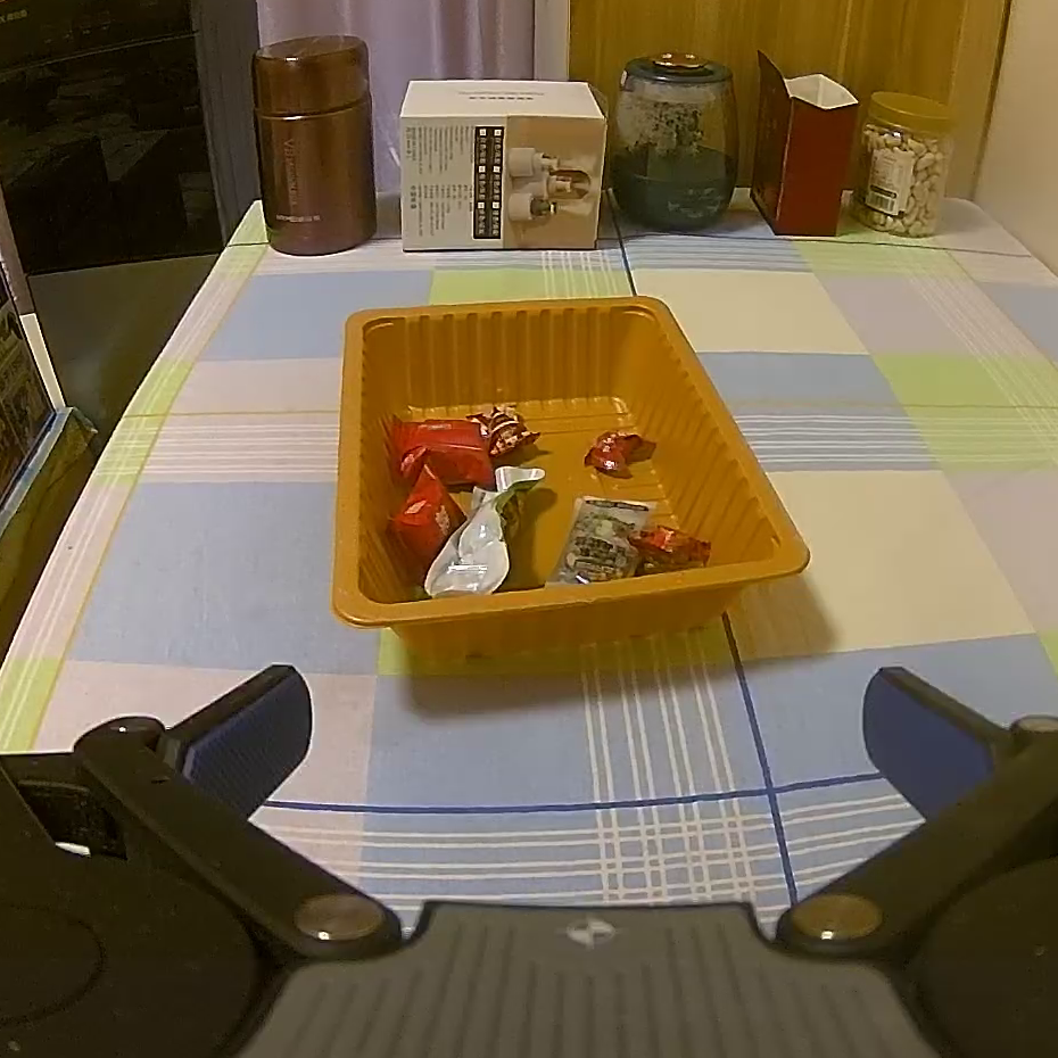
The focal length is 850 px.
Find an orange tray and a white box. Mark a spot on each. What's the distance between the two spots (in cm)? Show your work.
Orange tray: at (588, 365), depth ~ 57.5 cm
White box: at (499, 160), depth ~ 71.4 cm
Gap across the image ~ 21.5 cm
Depth gap = 71.4 - 57.5 = 13.9 cm
Total distance = sqrt(gap across the image**2 + depth gap**2) = sqrt(21.5**2 + 13.9**2) = 25.6 cm
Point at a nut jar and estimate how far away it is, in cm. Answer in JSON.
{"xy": [898, 191], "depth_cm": 80.5}
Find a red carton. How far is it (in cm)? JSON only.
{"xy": [810, 114], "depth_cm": 73.1}
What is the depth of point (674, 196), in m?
0.783
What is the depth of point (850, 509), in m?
0.500
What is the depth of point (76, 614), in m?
0.403
